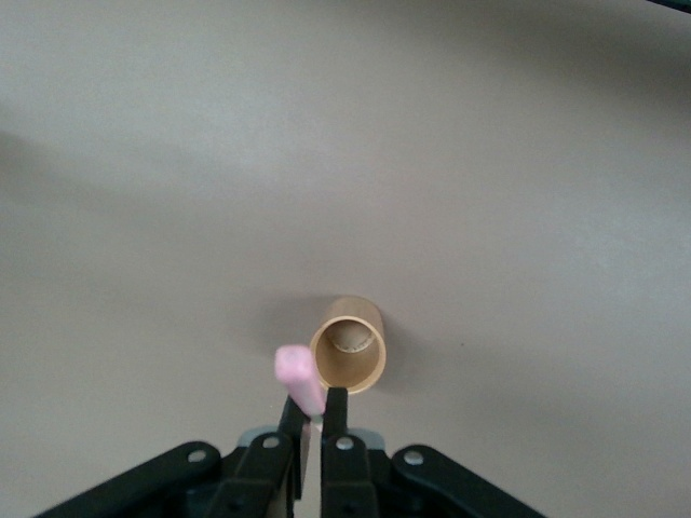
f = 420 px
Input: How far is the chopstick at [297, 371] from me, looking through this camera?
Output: around 112mm
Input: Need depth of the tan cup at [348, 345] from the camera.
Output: around 535mm
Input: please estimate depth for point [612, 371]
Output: around 539mm
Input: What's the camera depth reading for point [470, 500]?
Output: around 93mm
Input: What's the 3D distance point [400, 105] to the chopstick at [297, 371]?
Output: around 471mm
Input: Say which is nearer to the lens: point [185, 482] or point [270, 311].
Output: point [185, 482]
